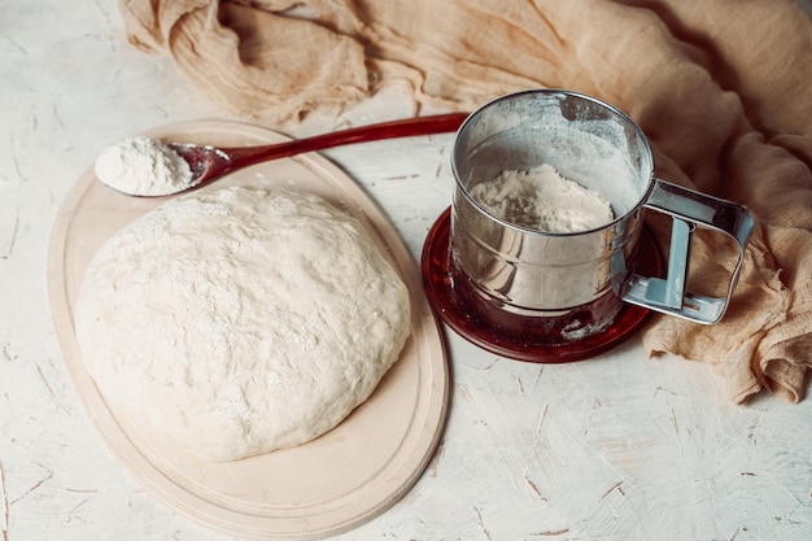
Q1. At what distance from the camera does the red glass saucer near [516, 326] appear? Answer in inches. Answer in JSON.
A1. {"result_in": 28.9}

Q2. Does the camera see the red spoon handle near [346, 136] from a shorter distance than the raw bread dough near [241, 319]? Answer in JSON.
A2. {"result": false}

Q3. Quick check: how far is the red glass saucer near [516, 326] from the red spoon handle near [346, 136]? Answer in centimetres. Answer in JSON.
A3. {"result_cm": 16.9}

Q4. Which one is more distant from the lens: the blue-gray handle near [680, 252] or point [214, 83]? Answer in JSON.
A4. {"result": "point [214, 83]"}

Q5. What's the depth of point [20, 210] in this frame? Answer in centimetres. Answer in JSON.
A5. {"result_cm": 79.7}

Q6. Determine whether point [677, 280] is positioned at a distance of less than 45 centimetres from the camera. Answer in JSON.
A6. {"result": false}

